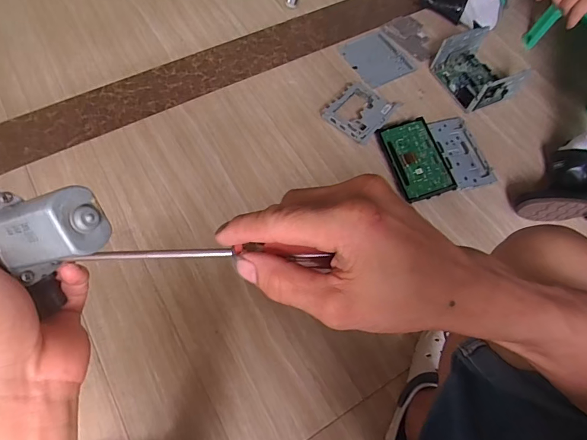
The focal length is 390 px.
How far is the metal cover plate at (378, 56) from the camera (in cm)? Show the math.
Opposite edges: (339, 48), (415, 69)
Physical size ≈ 20.8 cm
Apparent size = √((415 - 339)² + (69 - 48)²) = 79 px
Distance = focal length · physical size / apparent size = 390 · 20.8 / 79 = 102.7 cm
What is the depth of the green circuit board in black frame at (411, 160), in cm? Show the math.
Opposite edges: (399, 123), (432, 197)
Physical size ≈ 18.4 cm
Apparent size = √((432 - 399)² + (197 - 123)²) = 81 px
Distance = focal length · physical size / apparent size = 390 · 18.4 / 81 = 88.6 cm
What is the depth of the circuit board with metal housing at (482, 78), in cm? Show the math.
Opposite edges: (446, 38), (506, 98)
Physical size ≈ 20.9 cm
Apparent size = √((506 - 446)² + (98 - 38)²) = 85 px
Distance = focal length · physical size / apparent size = 390 · 20.9 / 85 = 95.9 cm
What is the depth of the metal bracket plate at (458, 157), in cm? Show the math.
Opposite edges: (445, 119), (477, 187)
Physical size ≈ 17.4 cm
Apparent size = √((477 - 445)² + (187 - 119)²) = 75 px
Distance = focal length · physical size / apparent size = 390 · 17.4 / 75 = 90.5 cm
